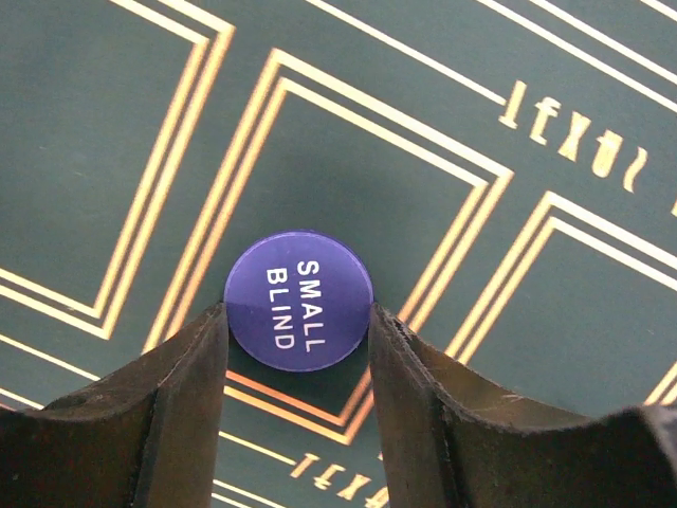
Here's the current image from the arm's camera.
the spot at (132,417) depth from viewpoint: 6.6 cm.
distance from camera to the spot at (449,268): 14.9 cm.
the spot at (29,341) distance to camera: 14.8 cm.
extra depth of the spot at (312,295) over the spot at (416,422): 5.0 cm.
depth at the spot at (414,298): 15.1 cm.
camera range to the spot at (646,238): 15.0 cm.
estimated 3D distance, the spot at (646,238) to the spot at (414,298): 7.4 cm.
